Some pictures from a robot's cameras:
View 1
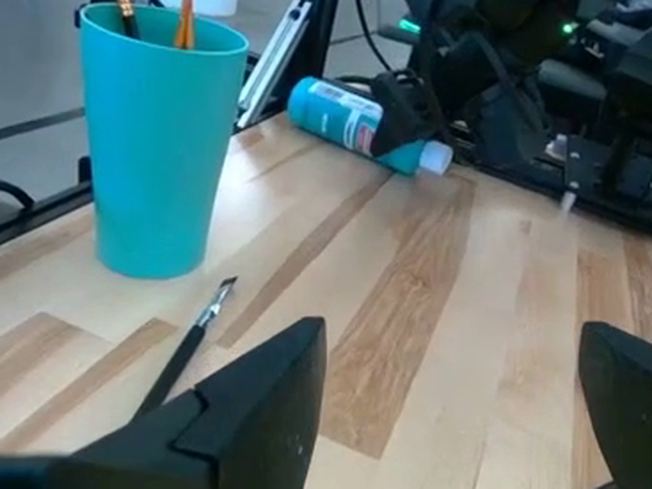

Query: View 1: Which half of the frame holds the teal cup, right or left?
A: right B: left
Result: B
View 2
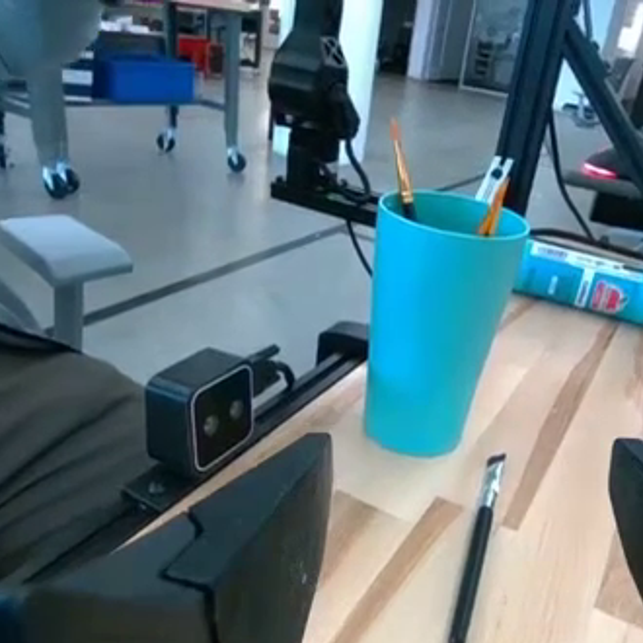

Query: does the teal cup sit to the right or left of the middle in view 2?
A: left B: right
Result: B
